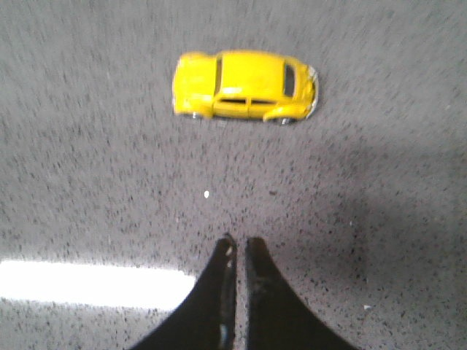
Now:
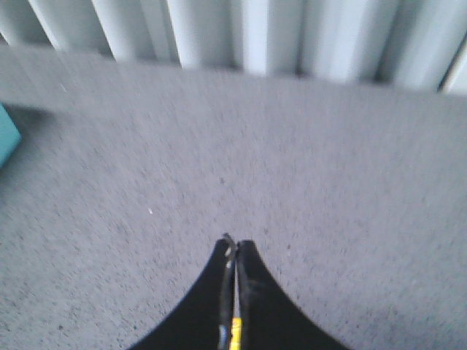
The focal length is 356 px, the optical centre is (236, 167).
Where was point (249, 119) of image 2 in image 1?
out of view
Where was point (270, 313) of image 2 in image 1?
on the gripper
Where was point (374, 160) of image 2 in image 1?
out of view
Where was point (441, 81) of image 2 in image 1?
out of view
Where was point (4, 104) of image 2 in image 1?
out of view
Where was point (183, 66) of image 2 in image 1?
out of view
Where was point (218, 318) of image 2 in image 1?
on the gripper
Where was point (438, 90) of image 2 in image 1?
out of view
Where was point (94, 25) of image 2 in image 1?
out of view
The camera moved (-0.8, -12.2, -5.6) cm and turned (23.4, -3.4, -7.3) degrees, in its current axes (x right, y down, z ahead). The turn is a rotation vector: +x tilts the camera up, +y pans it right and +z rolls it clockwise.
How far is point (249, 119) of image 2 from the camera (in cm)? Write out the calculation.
Match in image 1: out of view, so can't triangulate
Depth ≈ 52.3 cm
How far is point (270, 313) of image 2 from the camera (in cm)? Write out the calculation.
Match in image 1: it moves with the camera, so can't triangulate
Depth ≈ 7.2 cm
